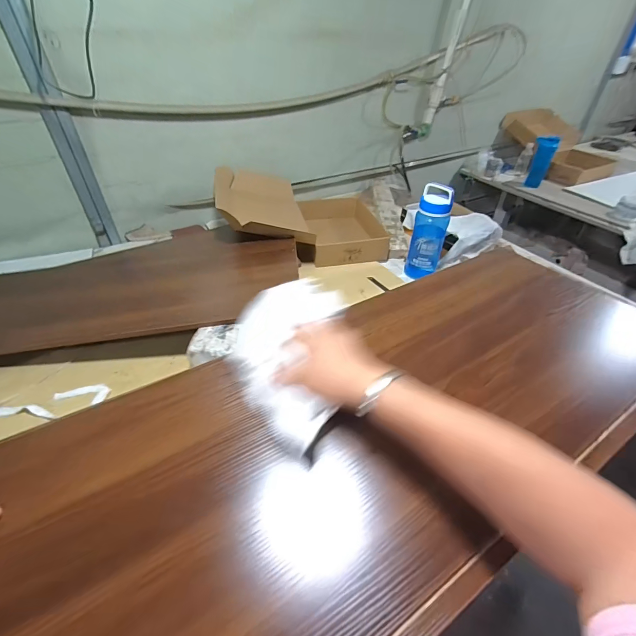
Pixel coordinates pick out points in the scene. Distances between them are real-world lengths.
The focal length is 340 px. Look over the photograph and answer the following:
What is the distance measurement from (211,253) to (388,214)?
728mm

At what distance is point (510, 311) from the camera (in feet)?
1.81

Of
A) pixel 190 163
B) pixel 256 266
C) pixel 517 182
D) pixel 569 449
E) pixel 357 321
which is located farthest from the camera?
pixel 517 182

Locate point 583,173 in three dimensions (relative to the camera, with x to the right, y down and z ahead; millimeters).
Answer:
(1323, -720, 1700)

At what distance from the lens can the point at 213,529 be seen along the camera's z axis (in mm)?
308

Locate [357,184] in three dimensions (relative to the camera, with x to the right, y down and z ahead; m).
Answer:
(0.191, -0.641, 1.637)

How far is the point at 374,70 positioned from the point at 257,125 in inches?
21.33

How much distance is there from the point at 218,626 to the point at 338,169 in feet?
5.26

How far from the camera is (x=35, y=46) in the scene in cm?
88.7

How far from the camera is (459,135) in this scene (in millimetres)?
1677

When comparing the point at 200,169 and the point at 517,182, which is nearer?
the point at 200,169

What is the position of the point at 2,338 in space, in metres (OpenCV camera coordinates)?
(-0.825, 0.054, 0.894)

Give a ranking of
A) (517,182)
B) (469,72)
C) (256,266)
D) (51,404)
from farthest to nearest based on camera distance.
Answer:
(517,182), (469,72), (256,266), (51,404)

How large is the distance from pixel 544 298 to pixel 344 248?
65.3 cm

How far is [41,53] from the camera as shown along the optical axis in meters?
0.90

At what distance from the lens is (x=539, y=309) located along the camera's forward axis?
0.56 meters

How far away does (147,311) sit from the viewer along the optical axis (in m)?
0.91

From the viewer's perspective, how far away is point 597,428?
0.38 metres

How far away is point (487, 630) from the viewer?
1.02 metres

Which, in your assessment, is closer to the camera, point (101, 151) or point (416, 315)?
point (416, 315)

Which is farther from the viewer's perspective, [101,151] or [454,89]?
[454,89]

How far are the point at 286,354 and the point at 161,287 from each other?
0.93 m

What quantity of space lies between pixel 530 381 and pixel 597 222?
1.52 m
